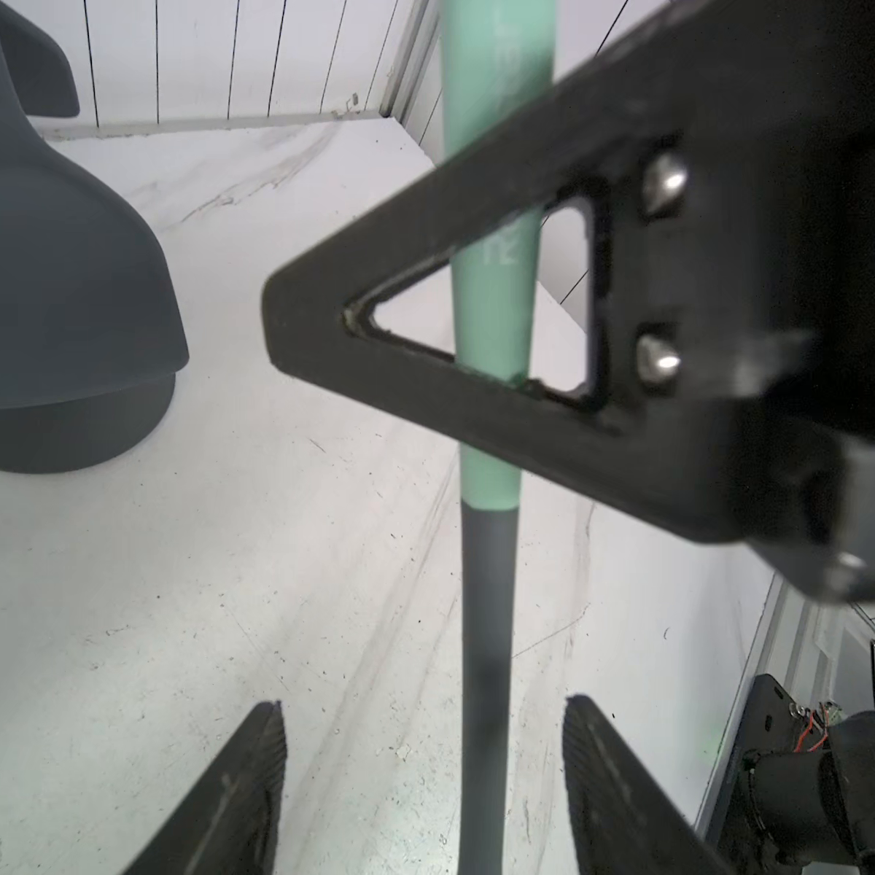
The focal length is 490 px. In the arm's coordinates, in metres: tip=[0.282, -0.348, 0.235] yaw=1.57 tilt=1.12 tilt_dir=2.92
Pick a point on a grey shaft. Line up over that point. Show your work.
Grey shaft: at (487, 604)
Going straight down, the gripper lands at: (242, 770)
Error right in the image ~ 0.008 m
Error up in the image ~ 0.017 m
Image right, in the arm's axes = (cos(yaw), sin(yaw)) = (cos(1.57), sin(1.57)) = (0.001, 1.000)
Image up, in the arm's axes = (-sin(yaw), cos(yaw)) = (-1.000, 0.001)
Move = error right * image right + error up * image up = 0.008 * (0.001, 1.000) + 0.017 * (-1.000, 0.001) = (-0.017, 0.008) m
New position = tip + move = (0.282, -0.348) + (-0.017, 0.008) = (0.265, -0.340) m
Length of the move = sqrt((-0.017)**2 + 0.008**2) = 0.019 m
Already lined up (within 0.02 m)? 0.019 < 0.02, so yes
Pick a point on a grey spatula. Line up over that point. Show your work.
Grey spatula: at (33, 265)
Going straight down, the gripper lands at: (242, 770)
Error right in the image ~ -0.128 m
Error up in the image ~ 0.146 m
Image right, in the arm's axes = (cos(yaw), sin(yaw)) = (cos(1.57), sin(1.57)) = (0.001, 1.000)
Image up, in the arm's axes = (-sin(yaw), cos(yaw)) = (-1.000, 0.001)
Move = error right * image right + error up * image up = -0.128 * (0.001, 1.000) + 0.146 * (-1.000, 0.001) = (-0.146, -0.128) m
New position = tip + move = (0.282, -0.348) + (-0.146, -0.128) = (0.136, -0.476) m
Length of the move = sqrt((-0.146)**2 + (-0.128)**2) = 0.194 m
Already lined up (within 0.02 m)? 0.194 >= 0.02, so no
